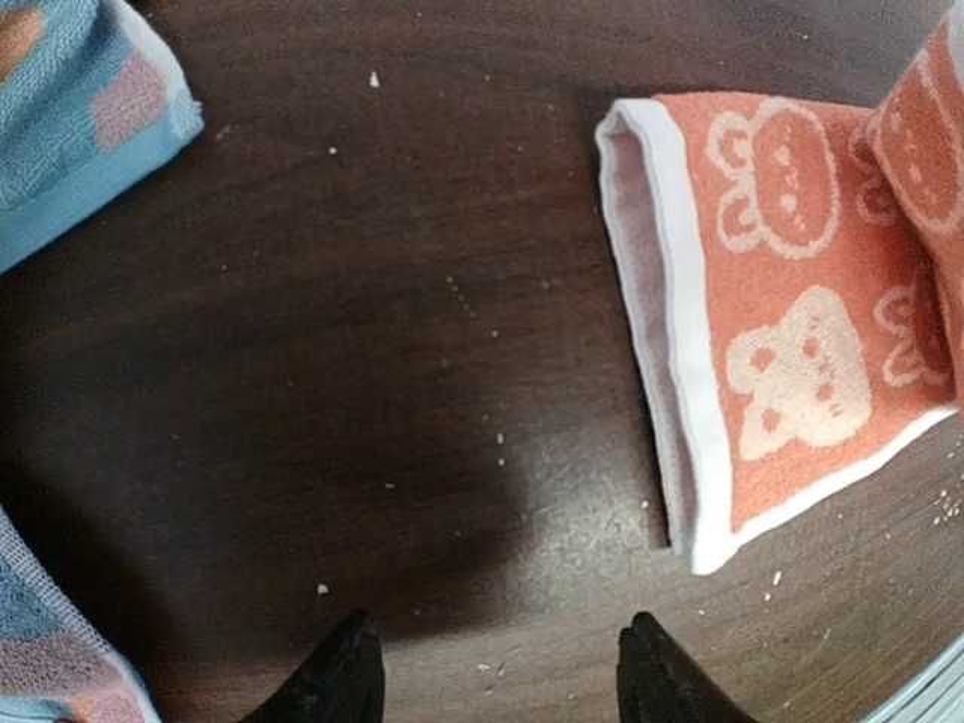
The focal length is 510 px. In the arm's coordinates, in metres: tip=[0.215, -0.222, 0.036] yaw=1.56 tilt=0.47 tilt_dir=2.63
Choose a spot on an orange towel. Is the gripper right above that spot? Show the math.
Orange towel: at (791, 317)
Spot straight below the gripper: (472, 583)
Error right in the picture ≈ 0.093 m
Error up in the picture ≈ 0.070 m
Picture right, in the arm's axes = (cos(yaw), sin(yaw)) = (cos(1.56), sin(1.56)) = (0.011, 1.000)
Picture up, in the arm's axes = (-sin(yaw), cos(yaw)) = (-1.000, 0.011)
Move = error right × picture right + error up × picture up = 0.093 × (0.011, 1.000) + 0.070 × (-1.000, 0.011) = (-0.069, 0.094) m
New position = tip + move = (0.215, -0.222) + (-0.069, 0.094) = (0.146, -0.128) m
Length of the move = √((-0.069)² + 0.094²) = 0.117 m
Lined up (within 0.02 m)? 0.117 ≥ 0.02, so no
